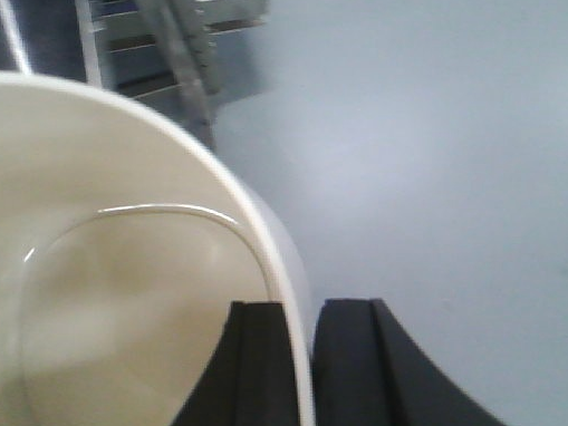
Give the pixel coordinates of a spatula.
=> There isn't a spatula in this view.
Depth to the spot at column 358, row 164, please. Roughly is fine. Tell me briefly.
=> 121 cm.
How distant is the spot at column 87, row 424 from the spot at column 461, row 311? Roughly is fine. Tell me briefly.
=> It's about 102 cm.
